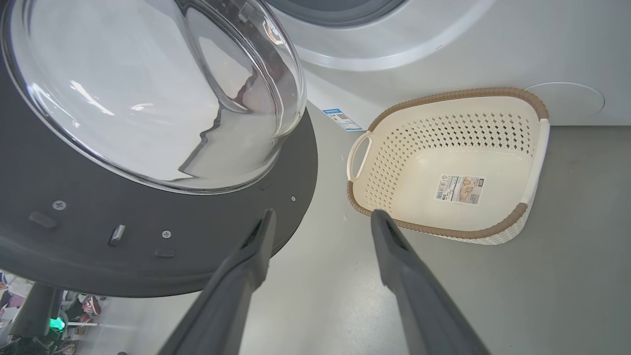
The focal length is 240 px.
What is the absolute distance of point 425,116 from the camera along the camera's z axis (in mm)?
449

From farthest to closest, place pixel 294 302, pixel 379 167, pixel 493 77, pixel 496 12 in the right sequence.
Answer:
1. pixel 294 302
2. pixel 379 167
3. pixel 493 77
4. pixel 496 12

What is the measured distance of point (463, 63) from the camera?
1.070 ft

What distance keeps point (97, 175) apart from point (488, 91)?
46.8cm

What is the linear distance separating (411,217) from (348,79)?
1.007ft

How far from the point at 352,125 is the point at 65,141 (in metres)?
0.60

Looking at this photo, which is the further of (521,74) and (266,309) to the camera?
(266,309)

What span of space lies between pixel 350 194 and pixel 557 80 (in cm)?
32.6

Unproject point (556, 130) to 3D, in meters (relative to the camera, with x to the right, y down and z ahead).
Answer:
(0.397, -0.111, 0.378)

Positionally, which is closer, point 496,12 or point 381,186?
point 496,12

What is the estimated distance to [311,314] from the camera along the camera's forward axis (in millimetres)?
595

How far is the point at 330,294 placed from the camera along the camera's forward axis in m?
0.58

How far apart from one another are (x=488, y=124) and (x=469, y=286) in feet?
0.89

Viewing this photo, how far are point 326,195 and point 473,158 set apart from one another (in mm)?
390

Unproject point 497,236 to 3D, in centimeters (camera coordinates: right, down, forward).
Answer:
(22.9, 4.7, 29.9)

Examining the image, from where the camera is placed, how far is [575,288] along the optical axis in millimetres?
302

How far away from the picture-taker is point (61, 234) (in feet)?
0.50

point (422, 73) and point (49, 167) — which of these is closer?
point (49, 167)

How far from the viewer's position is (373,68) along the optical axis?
0.41 meters

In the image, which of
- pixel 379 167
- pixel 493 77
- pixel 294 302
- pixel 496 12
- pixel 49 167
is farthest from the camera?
pixel 294 302

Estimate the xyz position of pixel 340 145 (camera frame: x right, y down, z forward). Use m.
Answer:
(0.081, -0.170, 0.767)

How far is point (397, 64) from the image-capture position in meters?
0.38

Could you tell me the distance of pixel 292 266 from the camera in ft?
2.35
